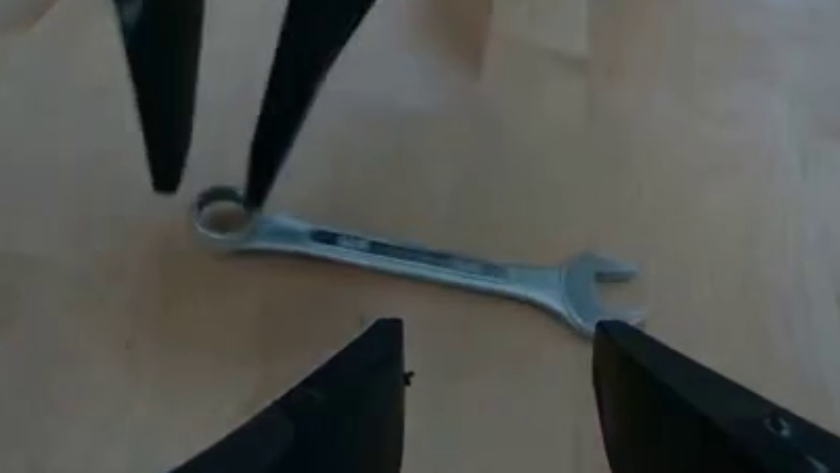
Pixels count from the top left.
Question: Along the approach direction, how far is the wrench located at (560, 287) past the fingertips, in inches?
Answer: 3.8 in.

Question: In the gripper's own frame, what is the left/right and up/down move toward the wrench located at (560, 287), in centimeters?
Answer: 2.9 cm to the right, then 3.7 cm down.

